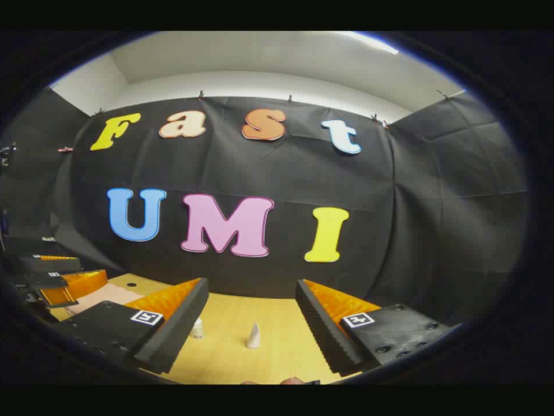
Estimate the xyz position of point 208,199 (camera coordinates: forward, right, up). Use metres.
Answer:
(0.654, -0.270, 0.044)

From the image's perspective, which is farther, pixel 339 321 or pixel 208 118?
pixel 208 118

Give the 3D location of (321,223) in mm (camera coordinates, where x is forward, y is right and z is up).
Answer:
(728, 193, -73)

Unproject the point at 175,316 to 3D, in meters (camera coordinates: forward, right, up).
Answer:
(0.064, -0.053, -0.067)

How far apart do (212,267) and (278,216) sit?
0.377m

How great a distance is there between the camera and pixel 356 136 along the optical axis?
74.7 centimetres

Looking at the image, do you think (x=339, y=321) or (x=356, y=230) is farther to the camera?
(x=356, y=230)

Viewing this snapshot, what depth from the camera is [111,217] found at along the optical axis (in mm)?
549

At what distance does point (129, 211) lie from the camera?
0.604 metres

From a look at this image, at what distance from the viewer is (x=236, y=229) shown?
67.8 centimetres

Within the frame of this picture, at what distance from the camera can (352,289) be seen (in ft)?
2.538

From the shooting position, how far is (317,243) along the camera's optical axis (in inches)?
28.78

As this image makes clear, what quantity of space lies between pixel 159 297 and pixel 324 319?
0.108 meters

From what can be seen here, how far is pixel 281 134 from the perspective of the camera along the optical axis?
2.307 feet

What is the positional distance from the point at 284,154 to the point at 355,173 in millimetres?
345

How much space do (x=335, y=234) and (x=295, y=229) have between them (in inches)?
7.64

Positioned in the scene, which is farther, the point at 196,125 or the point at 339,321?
the point at 196,125

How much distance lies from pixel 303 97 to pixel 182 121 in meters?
0.638

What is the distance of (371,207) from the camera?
0.764 metres

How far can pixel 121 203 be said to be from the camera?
0.577 metres

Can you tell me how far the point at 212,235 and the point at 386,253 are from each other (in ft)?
2.981
